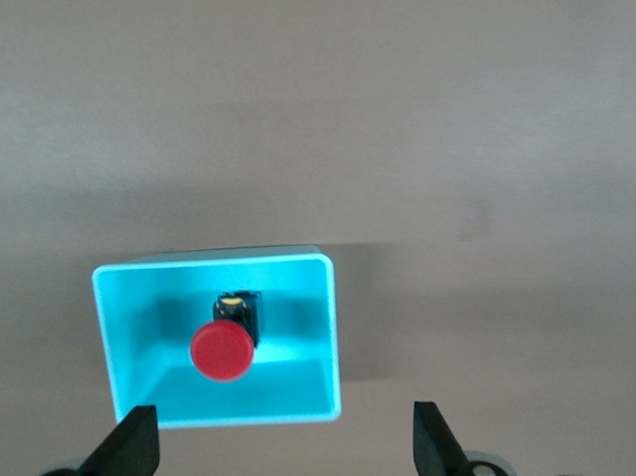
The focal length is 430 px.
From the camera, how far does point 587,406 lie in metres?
0.344

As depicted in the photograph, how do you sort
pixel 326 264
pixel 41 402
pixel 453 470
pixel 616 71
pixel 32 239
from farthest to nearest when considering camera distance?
1. pixel 41 402
2. pixel 32 239
3. pixel 616 71
4. pixel 326 264
5. pixel 453 470

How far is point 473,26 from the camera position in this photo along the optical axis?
11.78 inches

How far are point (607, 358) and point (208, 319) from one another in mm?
316

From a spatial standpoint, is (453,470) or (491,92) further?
(491,92)

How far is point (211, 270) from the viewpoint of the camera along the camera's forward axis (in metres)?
0.326

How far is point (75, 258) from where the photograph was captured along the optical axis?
32.7cm

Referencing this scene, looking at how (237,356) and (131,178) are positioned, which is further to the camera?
(131,178)

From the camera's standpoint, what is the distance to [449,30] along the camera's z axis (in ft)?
0.984

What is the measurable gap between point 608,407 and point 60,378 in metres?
0.445

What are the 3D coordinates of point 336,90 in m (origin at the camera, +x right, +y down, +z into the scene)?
(0.013, -0.104, 0.307)

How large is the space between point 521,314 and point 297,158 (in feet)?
0.685

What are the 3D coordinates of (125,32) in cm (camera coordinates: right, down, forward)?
(-13.4, -14.3, 30.1)

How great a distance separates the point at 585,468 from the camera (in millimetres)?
353

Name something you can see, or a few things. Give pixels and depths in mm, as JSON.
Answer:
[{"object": "bin", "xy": [329, 336], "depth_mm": 268}, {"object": "red cap", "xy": [221, 349], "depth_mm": 254}]

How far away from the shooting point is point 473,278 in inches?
12.90

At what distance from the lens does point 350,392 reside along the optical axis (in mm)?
344

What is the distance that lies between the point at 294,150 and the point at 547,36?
191 millimetres
